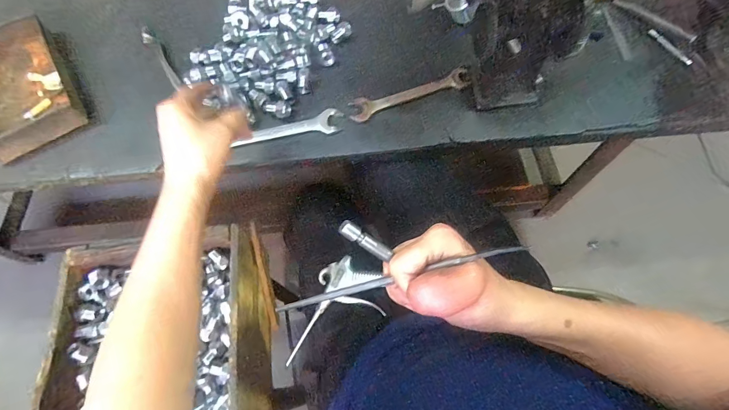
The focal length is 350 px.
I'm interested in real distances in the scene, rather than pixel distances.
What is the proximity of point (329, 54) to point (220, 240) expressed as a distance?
0.30 metres

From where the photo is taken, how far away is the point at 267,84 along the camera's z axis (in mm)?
486

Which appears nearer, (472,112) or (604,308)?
(604,308)

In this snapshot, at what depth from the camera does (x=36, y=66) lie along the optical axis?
1.743 ft

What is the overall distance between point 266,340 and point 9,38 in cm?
60.4

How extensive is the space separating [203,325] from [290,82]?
0.34 m

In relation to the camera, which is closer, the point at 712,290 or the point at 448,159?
the point at 448,159

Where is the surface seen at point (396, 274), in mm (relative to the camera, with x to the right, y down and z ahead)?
(23, 50, 256)

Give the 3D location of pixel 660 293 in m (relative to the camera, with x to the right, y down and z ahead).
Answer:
(0.875, 0.260, 1.046)

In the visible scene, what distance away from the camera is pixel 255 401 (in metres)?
0.45

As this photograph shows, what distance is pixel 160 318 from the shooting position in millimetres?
264

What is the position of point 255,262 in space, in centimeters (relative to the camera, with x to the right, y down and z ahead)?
(-16.1, 8.5, 52.1)

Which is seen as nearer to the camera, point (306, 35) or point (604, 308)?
point (604, 308)

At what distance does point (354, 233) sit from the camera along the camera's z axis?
0.841 feet

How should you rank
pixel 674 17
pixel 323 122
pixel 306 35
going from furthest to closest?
1. pixel 674 17
2. pixel 306 35
3. pixel 323 122

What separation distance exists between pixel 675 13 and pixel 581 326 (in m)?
0.65

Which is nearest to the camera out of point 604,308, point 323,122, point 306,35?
point 604,308

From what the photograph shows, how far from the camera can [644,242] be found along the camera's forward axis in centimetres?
96.1

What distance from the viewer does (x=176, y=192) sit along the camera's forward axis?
30.8 cm

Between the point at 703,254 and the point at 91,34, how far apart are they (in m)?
1.31

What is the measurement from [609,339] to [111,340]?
364 millimetres

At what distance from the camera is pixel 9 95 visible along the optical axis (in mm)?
517

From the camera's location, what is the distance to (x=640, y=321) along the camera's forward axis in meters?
0.28
